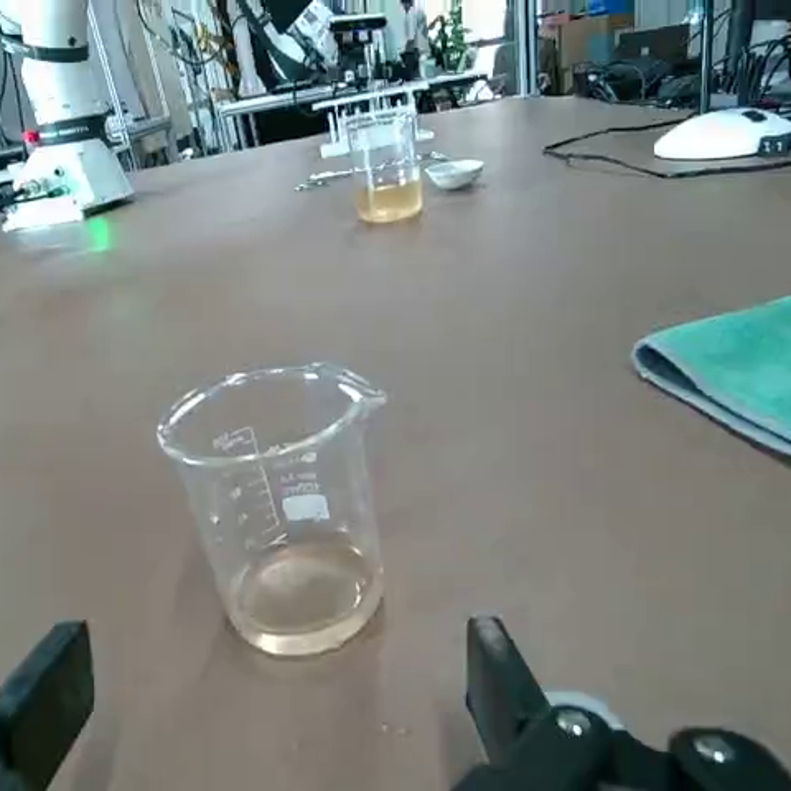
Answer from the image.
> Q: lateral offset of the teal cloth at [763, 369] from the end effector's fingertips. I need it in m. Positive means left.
-0.195
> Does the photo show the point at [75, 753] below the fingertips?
yes
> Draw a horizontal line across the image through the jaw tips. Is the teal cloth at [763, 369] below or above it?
above
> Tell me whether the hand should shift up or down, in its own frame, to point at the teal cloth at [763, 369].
up
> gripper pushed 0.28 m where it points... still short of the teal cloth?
no
